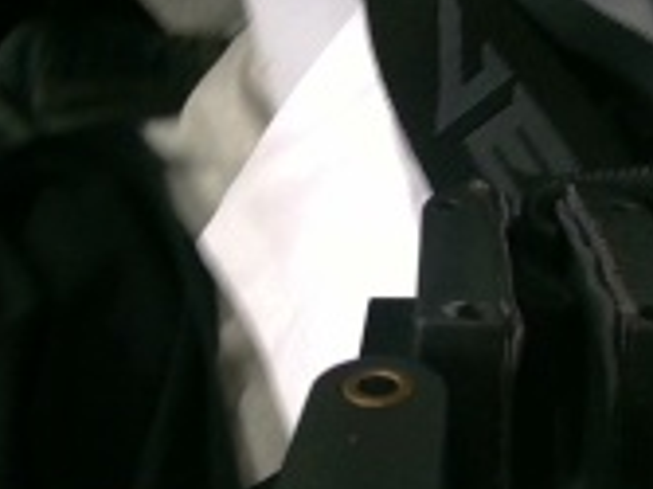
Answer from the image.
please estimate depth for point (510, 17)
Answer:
About 14.8 centimeters.
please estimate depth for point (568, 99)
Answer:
About 14.1 centimeters.
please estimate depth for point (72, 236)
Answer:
About 39.6 centimeters.
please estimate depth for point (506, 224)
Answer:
About 10.0 centimeters.
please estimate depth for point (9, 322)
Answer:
About 34.7 centimeters.
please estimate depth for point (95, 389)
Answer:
About 34.4 centimeters.
